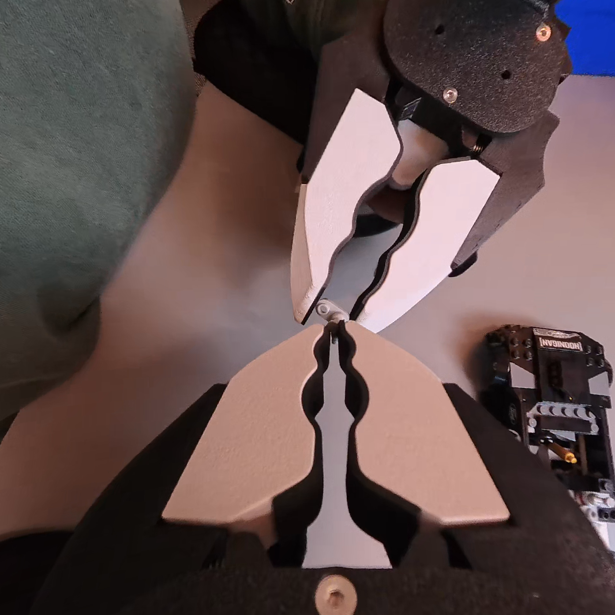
Between point (502, 535) and point (478, 256), the one lying at greater depth is point (478, 256).
In camera coordinates, point (599, 511) has a depth of 6.9 inches.
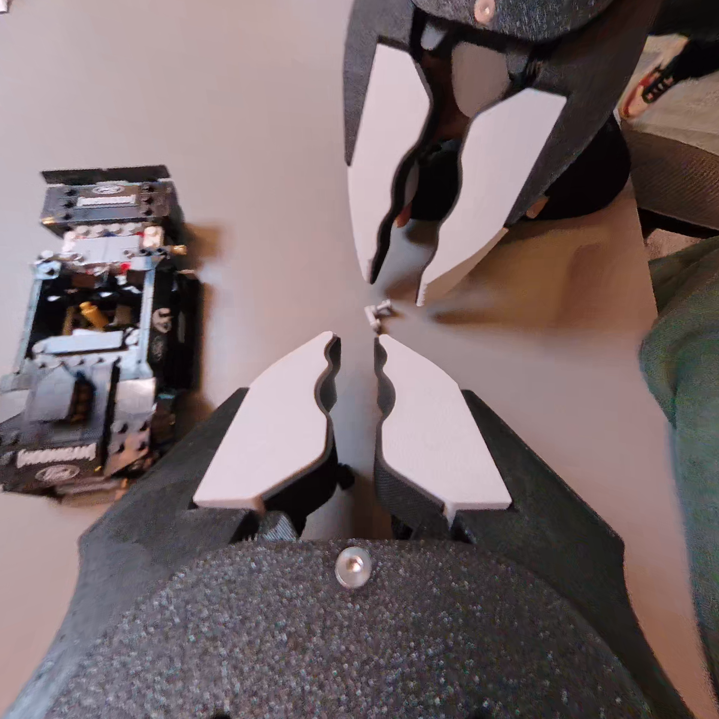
Between point (131, 126) and point (475, 38), the one lying at greater depth is point (131, 126).
In camera coordinates, point (621, 58) has a depth of 3.5 inches.
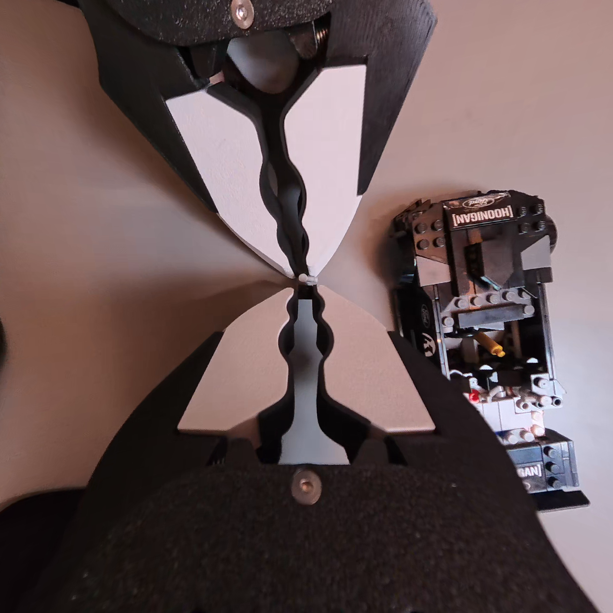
Between point (280, 0) and point (166, 120), the one lying at greater depth is point (166, 120).
In camera coordinates, point (228, 78) has a depth of 4.1 inches.
